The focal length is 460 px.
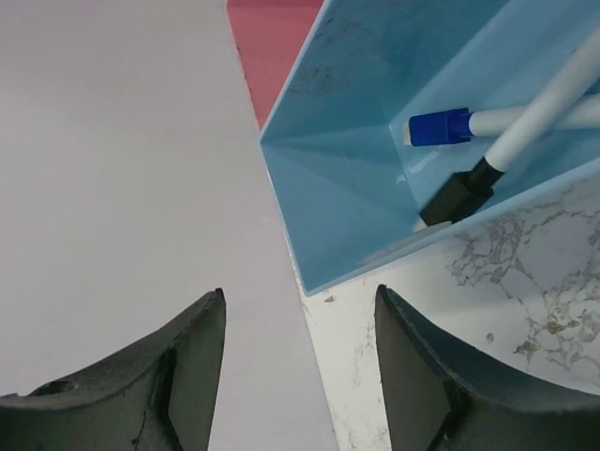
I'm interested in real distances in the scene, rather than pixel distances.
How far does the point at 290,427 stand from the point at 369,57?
318 millimetres

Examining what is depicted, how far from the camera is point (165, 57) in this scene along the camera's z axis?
453 millimetres

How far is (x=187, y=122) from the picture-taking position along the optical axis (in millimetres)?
438

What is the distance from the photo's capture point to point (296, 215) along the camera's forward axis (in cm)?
20.1

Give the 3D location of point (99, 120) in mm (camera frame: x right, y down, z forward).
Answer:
(-180, -94, 412)

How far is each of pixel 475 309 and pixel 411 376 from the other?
11.7cm

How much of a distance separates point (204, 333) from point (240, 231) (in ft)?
1.017

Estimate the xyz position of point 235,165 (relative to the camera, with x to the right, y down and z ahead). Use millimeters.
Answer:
(-62, -57, 440)

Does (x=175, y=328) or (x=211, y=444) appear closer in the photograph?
(x=175, y=328)

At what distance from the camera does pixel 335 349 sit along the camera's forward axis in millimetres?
359

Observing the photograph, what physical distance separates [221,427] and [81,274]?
16.7 centimetres

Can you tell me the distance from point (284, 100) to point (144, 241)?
259 mm

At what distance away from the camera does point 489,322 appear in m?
0.194

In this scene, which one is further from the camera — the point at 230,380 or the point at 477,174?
the point at 230,380

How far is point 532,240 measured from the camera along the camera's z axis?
0.547 ft

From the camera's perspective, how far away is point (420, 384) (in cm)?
8.9

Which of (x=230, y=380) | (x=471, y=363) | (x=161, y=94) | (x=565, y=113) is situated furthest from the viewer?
(x=161, y=94)

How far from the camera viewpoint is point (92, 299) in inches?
14.33

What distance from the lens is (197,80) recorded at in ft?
1.497

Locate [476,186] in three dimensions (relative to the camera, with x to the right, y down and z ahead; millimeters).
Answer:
(60, -13, 155)

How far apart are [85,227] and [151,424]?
342 mm

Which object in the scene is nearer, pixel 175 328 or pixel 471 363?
pixel 471 363

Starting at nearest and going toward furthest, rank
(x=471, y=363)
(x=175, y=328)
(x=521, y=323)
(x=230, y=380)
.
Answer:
1. (x=471, y=363)
2. (x=175, y=328)
3. (x=521, y=323)
4. (x=230, y=380)
